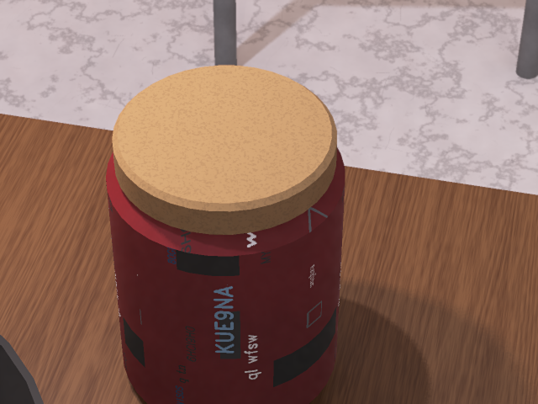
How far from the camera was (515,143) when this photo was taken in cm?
177.4

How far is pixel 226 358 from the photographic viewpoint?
554 mm

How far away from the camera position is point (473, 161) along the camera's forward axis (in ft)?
5.74

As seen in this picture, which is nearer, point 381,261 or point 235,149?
point 235,149

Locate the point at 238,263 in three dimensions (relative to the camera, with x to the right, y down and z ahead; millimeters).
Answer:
(-11, 21, 521)

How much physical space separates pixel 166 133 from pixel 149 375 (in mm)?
103

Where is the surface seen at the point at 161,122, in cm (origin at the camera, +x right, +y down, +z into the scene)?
(-3.9, -2.9, 54.0)

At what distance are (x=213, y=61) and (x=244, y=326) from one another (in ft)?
4.48

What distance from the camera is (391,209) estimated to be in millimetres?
686

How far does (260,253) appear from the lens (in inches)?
20.46

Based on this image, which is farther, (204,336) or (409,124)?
(409,124)

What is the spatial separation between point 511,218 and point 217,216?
21.5cm

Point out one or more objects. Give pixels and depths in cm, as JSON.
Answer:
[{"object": "jar", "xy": [227, 238], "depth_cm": 51.8}]

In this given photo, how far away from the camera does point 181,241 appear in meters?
0.52

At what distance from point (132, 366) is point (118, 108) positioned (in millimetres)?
1251

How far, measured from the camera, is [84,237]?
672 millimetres

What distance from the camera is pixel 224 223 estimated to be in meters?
0.51

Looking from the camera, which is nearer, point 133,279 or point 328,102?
point 133,279
